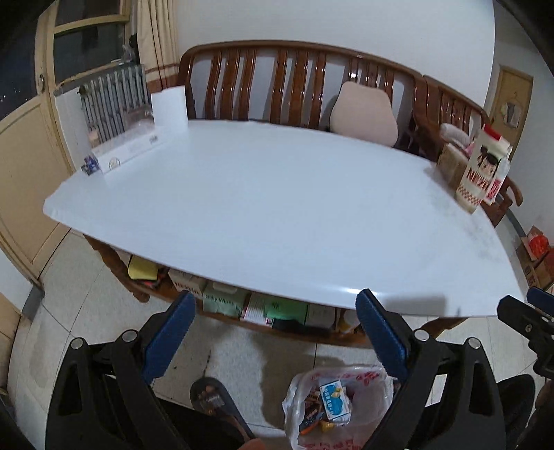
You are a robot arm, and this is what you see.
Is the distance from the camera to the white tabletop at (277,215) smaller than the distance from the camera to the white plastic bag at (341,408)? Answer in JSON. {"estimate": true}
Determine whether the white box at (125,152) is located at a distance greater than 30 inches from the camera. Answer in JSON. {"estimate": false}
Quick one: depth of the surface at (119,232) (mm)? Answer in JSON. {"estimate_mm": 246}
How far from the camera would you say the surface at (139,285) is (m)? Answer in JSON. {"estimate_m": 0.542}
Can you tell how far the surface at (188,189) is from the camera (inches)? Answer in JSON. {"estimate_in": 12.3}
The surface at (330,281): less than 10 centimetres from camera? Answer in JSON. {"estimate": false}
